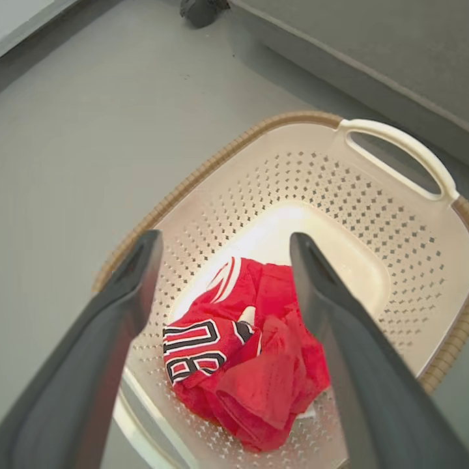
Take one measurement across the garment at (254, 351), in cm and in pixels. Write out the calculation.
Actual span: about 14.3 cm
Endpoints: (197, 297), (309, 404)
Span in the image = sqrt((309 - 197)^2 + (404 - 297)^2) = 155 px
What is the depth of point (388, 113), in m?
0.389
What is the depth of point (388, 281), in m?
0.351
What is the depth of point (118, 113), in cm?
52.4
